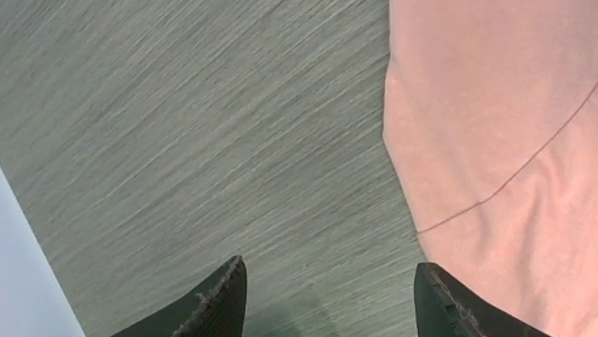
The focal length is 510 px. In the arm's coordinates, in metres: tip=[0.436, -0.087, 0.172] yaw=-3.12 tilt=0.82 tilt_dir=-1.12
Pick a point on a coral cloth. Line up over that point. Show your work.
Coral cloth: pixel (575, 79)
Spot straight below the gripper: (448, 202)
Error right in the picture ≈ 0.061 m
Error up in the picture ≈ 0.066 m
Picture right, in the arm's axes = (cos(yaw), sin(yaw)) = (cos(-3.12), sin(-3.12)) = (-1.000, -0.022)
Picture up, in the arm's axes = (-sin(yaw), cos(yaw)) = (0.022, -1.000)
Move = error right · picture right + error up · picture up = 0.061 · (-1.000, -0.022) + 0.066 · (0.022, -1.000) = (-0.060, -0.067) m
Target = tip + move = (0.436, -0.087) + (-0.060, -0.067) = (0.376, -0.154) m
Length of the move = √((-0.060)² + (-0.067)²) = 0.090 m
Lined up to begin with (within 0.02 m)? 0.090 ≥ 0.02, so no
